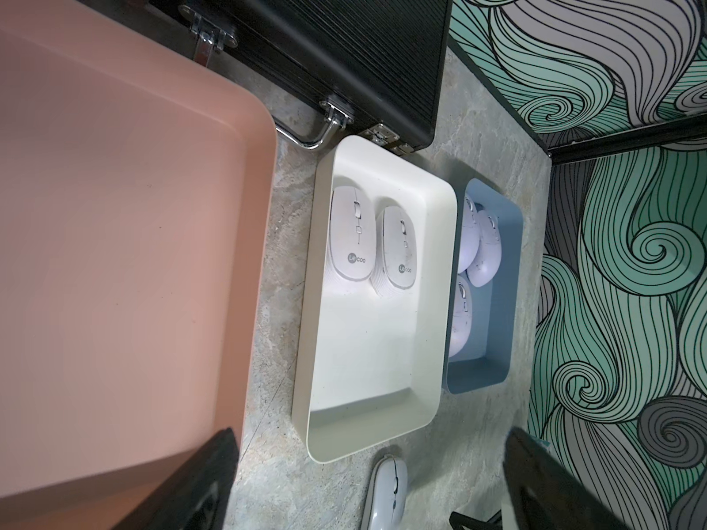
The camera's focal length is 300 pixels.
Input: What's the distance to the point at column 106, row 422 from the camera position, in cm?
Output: ~19.9 centimeters
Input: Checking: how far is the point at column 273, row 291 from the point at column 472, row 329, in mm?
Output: ~343 millimeters
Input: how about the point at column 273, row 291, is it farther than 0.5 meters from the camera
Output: No
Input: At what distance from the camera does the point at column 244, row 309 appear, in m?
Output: ~0.222 meters
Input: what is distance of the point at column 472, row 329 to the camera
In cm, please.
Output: ~47.1 centimeters
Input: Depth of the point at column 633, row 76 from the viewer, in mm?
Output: ~468 millimeters
